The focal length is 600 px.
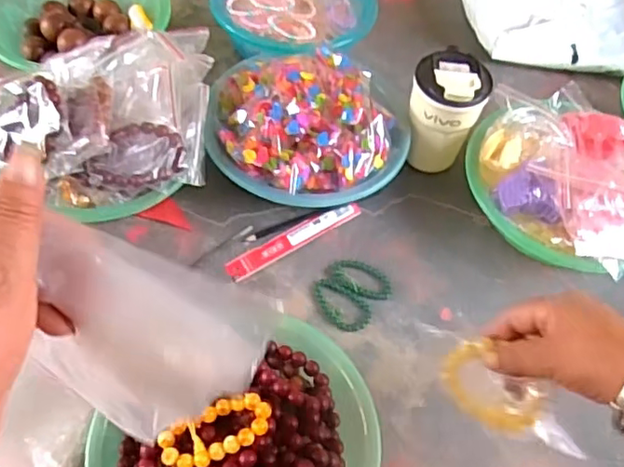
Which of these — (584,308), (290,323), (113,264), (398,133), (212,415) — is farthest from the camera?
(398,133)

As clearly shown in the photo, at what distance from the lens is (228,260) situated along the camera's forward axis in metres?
0.676

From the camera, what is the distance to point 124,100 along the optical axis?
63.9 cm

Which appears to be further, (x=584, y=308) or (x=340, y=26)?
(x=340, y=26)

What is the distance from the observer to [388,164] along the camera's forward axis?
0.685 metres

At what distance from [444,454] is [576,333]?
267mm

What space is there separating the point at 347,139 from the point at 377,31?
1.138ft

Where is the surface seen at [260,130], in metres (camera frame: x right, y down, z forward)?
(-0.056, -0.111, 0.651)

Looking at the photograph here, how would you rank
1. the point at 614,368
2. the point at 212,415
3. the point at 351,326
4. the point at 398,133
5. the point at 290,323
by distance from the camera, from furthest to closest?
1. the point at 398,133
2. the point at 351,326
3. the point at 290,323
4. the point at 212,415
5. the point at 614,368

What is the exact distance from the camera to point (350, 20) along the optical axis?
2.674 ft

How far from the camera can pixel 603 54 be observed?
0.895 m

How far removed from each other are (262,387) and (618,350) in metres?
0.284

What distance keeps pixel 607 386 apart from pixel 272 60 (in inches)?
21.52

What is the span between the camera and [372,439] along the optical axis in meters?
0.516

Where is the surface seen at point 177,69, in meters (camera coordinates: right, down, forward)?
(-0.151, -0.185, 0.676)

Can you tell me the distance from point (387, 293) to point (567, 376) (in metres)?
0.314

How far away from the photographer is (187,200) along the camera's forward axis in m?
0.716

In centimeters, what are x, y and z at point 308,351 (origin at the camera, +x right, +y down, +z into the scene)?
(-0.3, 11.2, 57.0)

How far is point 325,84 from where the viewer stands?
688mm

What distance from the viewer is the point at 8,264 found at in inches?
8.92

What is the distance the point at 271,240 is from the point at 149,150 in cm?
16.7

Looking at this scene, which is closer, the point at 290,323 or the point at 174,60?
the point at 290,323

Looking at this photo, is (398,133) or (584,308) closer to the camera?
(584,308)
